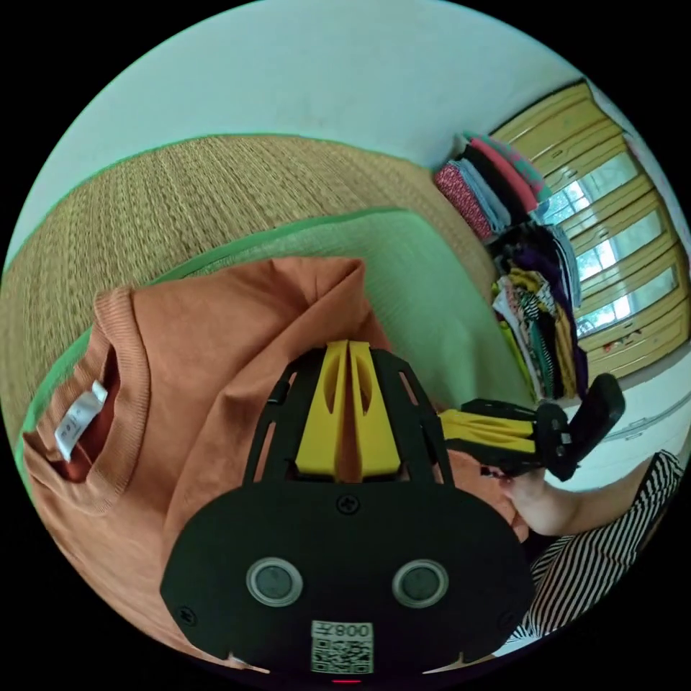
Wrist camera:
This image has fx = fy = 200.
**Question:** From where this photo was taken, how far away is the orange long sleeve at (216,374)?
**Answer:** 105 millimetres

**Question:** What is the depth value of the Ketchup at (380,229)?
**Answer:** not in the image

